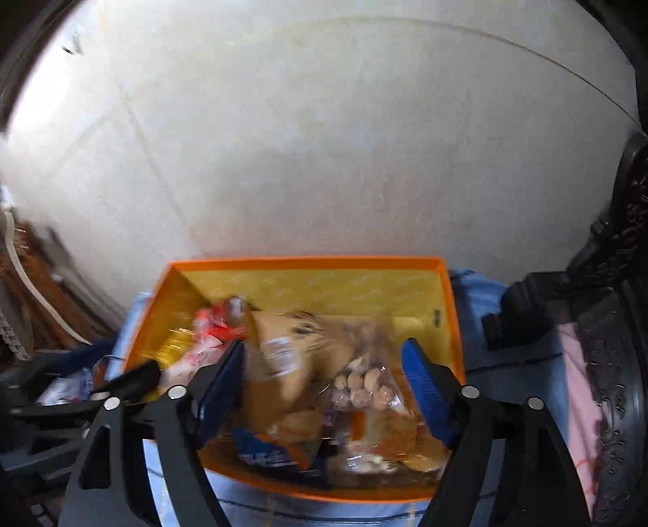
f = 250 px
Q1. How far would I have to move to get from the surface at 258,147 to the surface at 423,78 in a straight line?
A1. I get 0.157 meters.

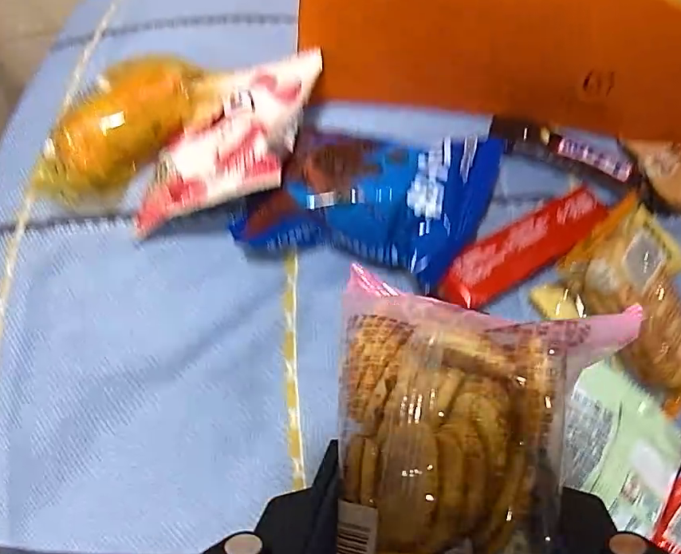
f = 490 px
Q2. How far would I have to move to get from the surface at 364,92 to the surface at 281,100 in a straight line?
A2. I get 0.057 meters.

